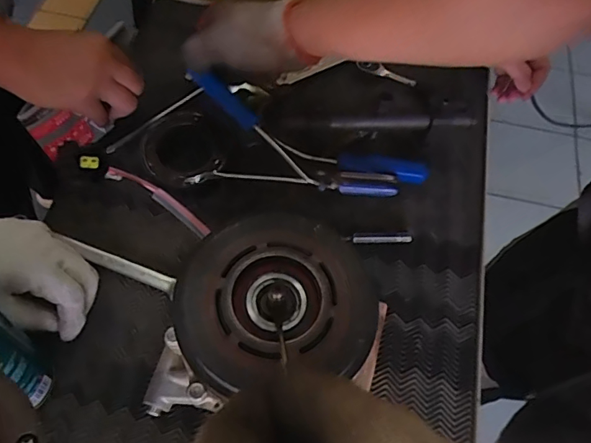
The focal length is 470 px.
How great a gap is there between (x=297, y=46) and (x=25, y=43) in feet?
0.796

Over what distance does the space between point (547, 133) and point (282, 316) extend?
1.648 metres

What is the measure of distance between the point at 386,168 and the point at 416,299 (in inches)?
5.76

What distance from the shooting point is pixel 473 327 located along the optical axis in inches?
18.06

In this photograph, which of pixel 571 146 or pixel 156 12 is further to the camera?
pixel 571 146

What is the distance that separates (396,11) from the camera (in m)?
0.407

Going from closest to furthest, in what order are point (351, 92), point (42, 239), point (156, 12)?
point (42, 239), point (351, 92), point (156, 12)

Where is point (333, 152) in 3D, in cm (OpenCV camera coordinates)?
(4.3, -7.9, 53.9)

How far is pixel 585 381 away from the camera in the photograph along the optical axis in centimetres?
43.1

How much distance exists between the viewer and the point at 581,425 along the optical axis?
0.433m

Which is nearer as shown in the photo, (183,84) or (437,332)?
(437,332)

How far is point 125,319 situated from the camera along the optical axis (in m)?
0.439

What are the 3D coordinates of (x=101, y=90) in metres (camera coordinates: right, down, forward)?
(-0.194, -0.130, 0.467)

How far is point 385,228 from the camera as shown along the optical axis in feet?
1.681

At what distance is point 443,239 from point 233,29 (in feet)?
0.976

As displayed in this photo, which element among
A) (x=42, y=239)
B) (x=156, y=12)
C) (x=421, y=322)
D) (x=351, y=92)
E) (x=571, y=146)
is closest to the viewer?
(x=42, y=239)

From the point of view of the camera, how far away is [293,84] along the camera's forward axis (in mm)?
575

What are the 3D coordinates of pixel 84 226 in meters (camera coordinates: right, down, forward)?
(-0.211, 0.005, 0.468)

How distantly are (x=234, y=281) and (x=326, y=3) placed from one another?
288 mm

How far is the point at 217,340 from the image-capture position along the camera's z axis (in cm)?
24.7

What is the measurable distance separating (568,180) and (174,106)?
59.80 inches

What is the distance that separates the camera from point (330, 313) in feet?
0.851

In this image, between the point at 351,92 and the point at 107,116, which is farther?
the point at 351,92
